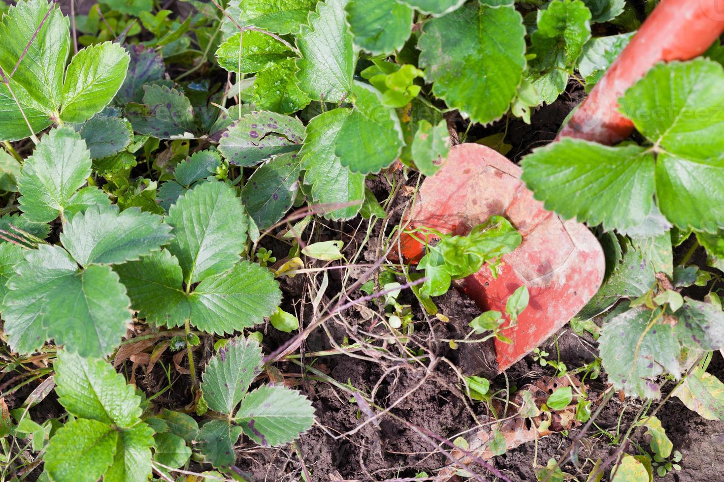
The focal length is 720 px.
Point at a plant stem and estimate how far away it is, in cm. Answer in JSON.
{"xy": [189, 353], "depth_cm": 38.2}
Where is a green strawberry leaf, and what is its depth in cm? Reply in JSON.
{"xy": [207, 297], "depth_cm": 36.5}
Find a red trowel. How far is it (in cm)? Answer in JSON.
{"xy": [530, 265], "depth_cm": 37.7}
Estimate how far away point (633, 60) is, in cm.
31.4
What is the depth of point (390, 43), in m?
0.329
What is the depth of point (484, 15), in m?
0.346
